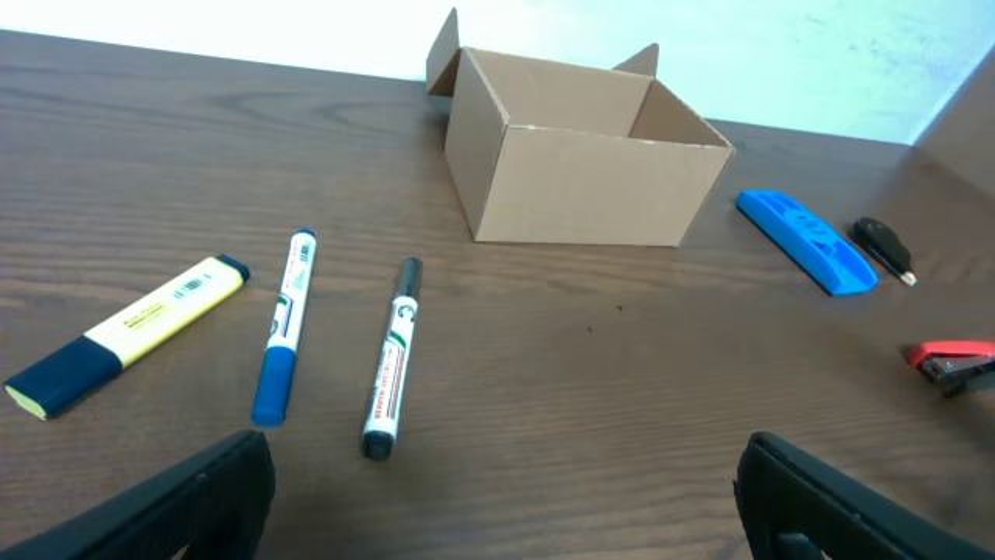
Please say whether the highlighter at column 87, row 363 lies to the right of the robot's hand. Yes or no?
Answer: no
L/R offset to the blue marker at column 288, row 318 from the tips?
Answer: left 12 cm
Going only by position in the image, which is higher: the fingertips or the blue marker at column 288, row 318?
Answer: the blue marker at column 288, row 318
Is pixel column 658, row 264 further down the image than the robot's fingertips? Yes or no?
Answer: no
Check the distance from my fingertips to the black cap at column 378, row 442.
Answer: 16 cm
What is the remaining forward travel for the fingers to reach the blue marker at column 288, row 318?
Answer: 17 cm
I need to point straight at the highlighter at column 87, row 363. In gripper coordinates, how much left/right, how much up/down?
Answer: left 19 cm, then down 6 cm
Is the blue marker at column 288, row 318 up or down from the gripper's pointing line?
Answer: down
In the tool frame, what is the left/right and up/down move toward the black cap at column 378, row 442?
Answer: left 6 cm, then down 10 cm
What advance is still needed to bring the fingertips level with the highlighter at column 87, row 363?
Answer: 12 cm
